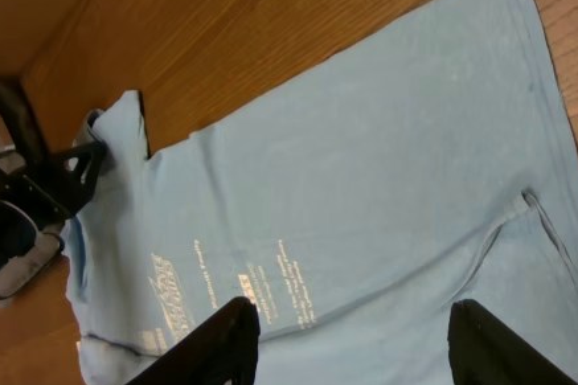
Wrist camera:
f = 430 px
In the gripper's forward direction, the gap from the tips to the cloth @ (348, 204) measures 9.6 inches.
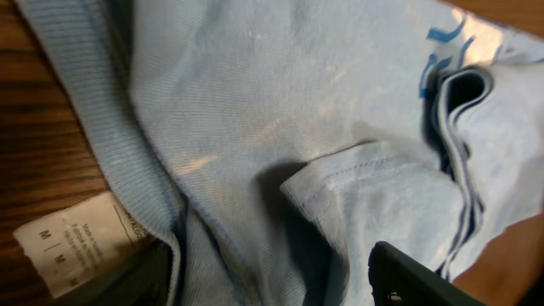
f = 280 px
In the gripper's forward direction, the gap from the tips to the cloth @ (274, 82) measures 1.4 inches.
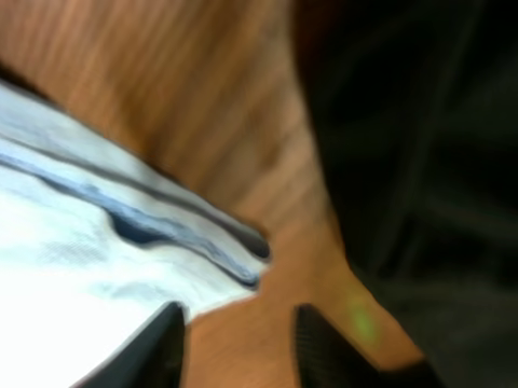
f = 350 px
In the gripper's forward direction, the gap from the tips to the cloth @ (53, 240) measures 1.3 inches.
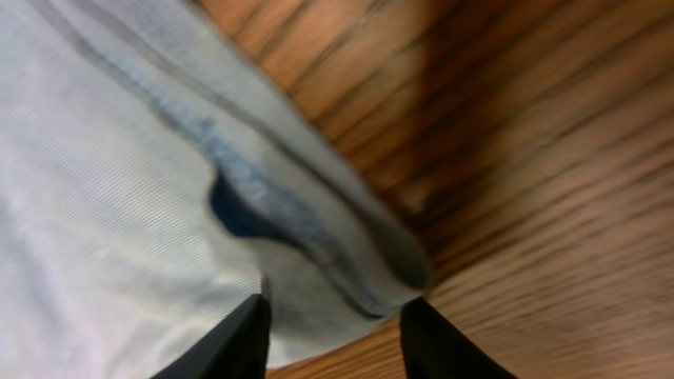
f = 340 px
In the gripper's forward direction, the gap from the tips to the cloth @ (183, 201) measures 0.7 inches.
